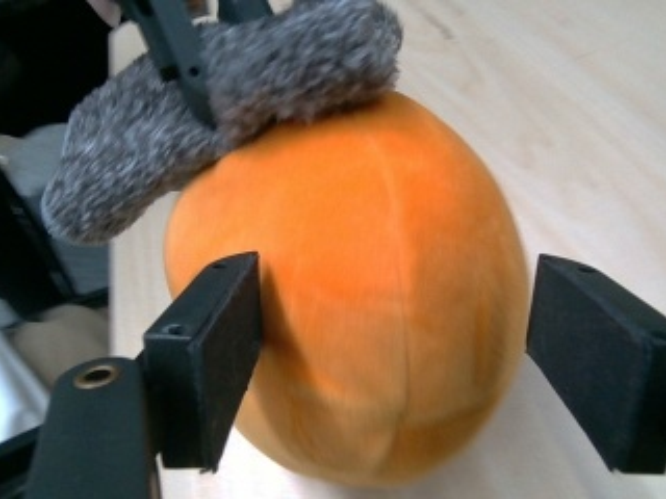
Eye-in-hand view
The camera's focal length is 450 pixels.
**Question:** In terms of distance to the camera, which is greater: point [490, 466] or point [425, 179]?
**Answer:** point [490, 466]

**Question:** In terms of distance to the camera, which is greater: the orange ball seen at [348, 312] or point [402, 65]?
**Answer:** point [402, 65]

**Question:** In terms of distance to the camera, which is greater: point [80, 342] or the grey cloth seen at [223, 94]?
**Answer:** point [80, 342]

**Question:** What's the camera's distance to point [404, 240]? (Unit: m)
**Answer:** approximately 0.108 meters

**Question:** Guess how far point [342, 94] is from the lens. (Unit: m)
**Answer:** approximately 0.121 meters

